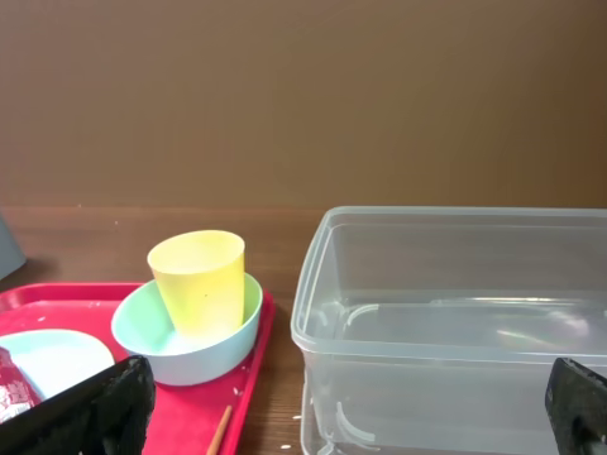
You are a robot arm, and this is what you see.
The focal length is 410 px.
Looking at the picture, what's the actual width of the yellow cup (cm)? Roughly 7 cm
i need the depth for the yellow cup
I need it in cm. Roughly 34 cm
